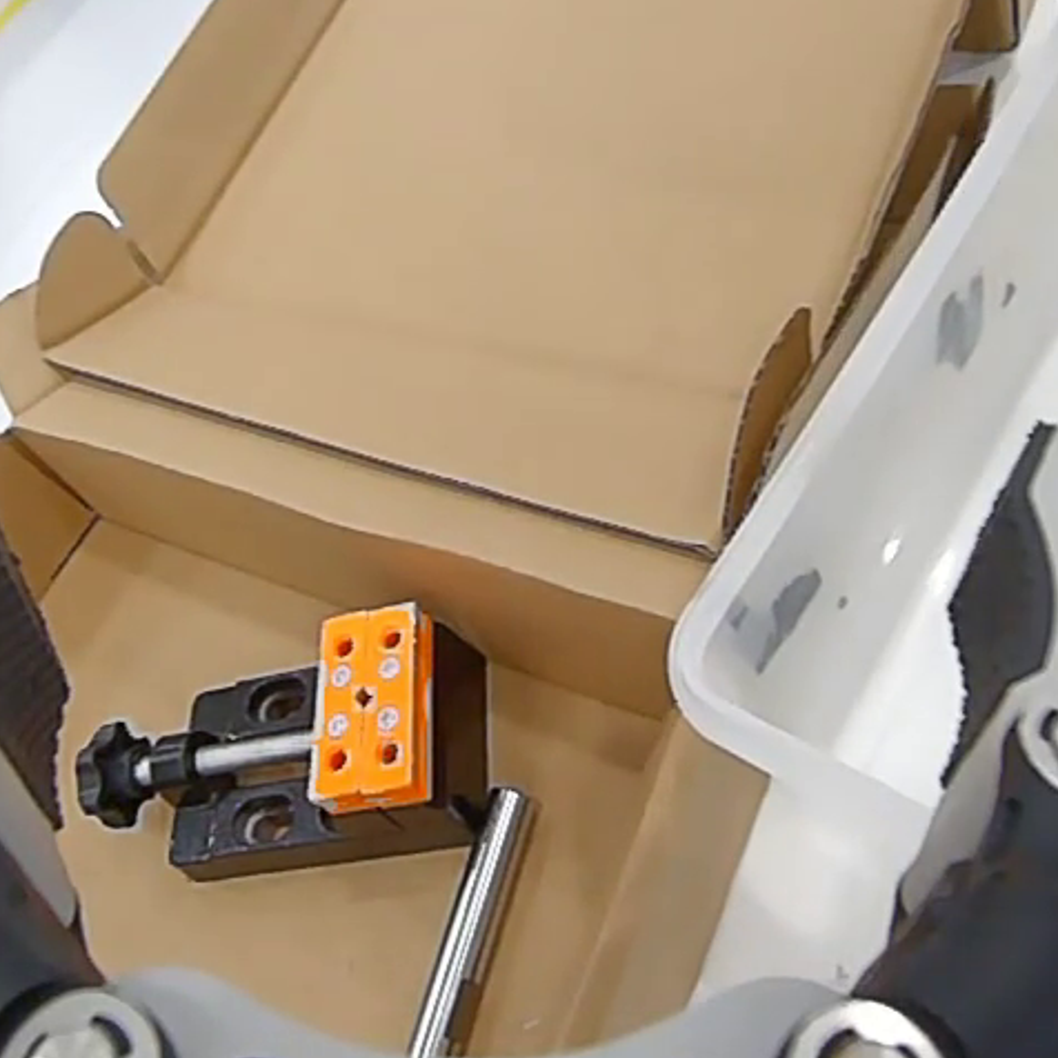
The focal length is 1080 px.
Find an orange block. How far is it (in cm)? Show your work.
Position in the image: (378, 659)
Opposite edges: (369, 610), (372, 808)
Size in pixels = sqrt((372 - 369)**2 + (808 - 610)**2) = 198 px
True size ~ 5.6 cm
Distance from the camera = focal length * true size / size in pixels = 1080 * 5.6 / 198 = 30.5 cm
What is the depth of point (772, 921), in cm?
27.5
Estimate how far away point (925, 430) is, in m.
0.28
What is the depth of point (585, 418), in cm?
33.3
